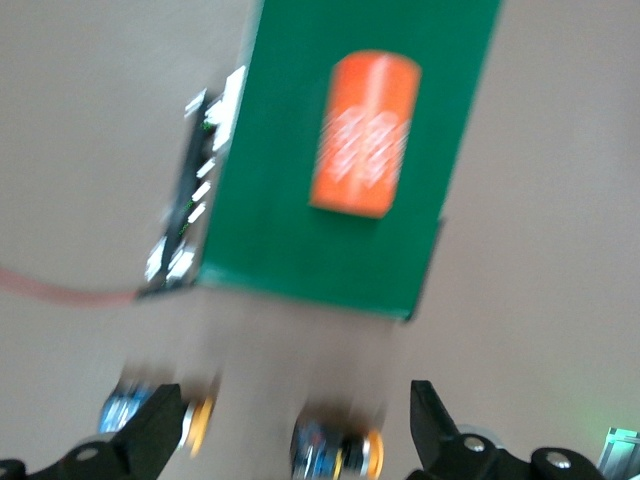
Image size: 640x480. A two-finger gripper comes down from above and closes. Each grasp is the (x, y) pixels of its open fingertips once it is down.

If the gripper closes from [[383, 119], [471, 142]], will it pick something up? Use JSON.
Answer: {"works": false, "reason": "finger_hits_object"}

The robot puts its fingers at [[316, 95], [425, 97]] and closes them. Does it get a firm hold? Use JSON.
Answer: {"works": true}

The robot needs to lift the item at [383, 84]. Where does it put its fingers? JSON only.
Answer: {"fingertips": [[318, 127], [405, 147]]}

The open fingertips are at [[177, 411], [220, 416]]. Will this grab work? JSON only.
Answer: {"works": true}

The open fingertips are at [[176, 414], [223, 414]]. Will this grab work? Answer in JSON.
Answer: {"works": true}

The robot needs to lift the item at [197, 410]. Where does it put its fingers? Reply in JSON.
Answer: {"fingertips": [[176, 411], [220, 417]]}

